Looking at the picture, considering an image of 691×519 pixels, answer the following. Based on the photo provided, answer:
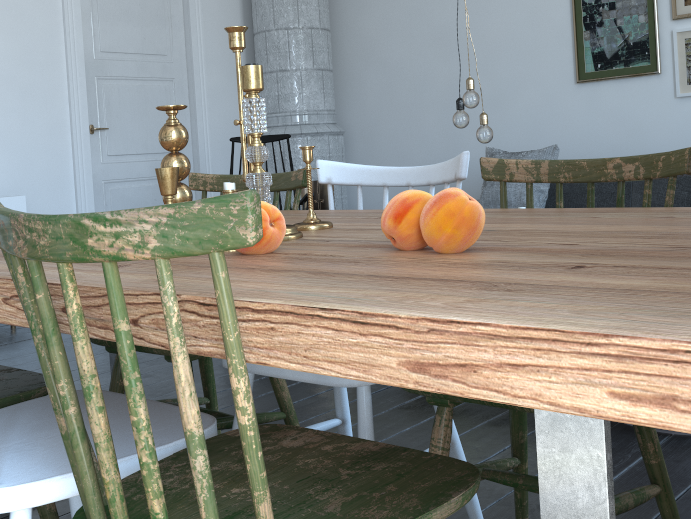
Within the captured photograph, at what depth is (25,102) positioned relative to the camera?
219 inches

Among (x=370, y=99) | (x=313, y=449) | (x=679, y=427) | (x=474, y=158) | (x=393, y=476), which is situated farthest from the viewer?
(x=370, y=99)

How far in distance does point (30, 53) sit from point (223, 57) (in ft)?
5.29

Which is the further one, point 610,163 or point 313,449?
point 610,163

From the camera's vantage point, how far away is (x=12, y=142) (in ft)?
18.1

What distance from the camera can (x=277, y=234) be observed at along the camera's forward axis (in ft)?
4.26

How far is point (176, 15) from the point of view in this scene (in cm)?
646

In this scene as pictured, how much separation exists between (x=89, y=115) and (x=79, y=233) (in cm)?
540

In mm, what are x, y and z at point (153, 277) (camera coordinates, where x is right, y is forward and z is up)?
(-233, 1081, -21)

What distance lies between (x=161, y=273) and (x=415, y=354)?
0.85 feet

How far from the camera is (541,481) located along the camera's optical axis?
968 mm

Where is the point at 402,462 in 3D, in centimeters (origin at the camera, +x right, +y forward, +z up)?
(8, 119, -27)

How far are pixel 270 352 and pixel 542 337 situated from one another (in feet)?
0.97

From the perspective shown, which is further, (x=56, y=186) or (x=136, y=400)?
(x=56, y=186)

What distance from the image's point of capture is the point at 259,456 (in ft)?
2.90

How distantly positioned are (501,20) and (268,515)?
5.49m

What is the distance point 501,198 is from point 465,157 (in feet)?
0.41

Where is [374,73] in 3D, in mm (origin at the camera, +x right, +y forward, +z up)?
(225, 6733, 1448)

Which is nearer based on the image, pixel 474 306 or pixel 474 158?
pixel 474 306

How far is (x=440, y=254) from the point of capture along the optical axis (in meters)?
1.17

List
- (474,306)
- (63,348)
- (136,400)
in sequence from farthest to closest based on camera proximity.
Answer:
(63,348) > (136,400) > (474,306)

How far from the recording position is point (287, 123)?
21.6 feet

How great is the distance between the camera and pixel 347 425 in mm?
2209
